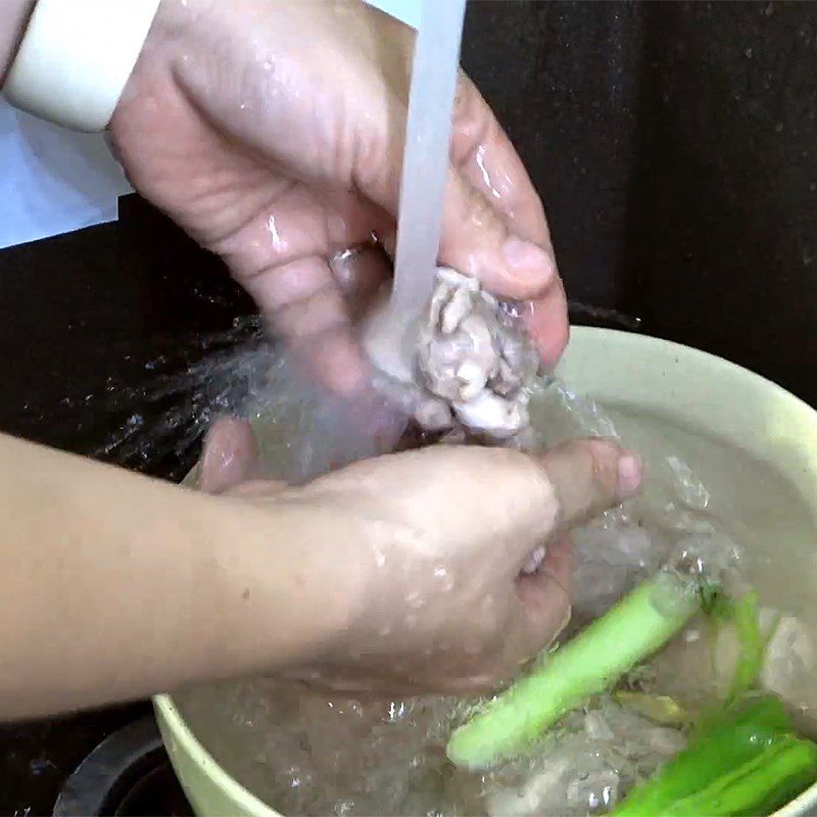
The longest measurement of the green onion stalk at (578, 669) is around 0.104m.
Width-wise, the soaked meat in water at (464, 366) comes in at 0.048m.
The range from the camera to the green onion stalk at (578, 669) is 0.579m.
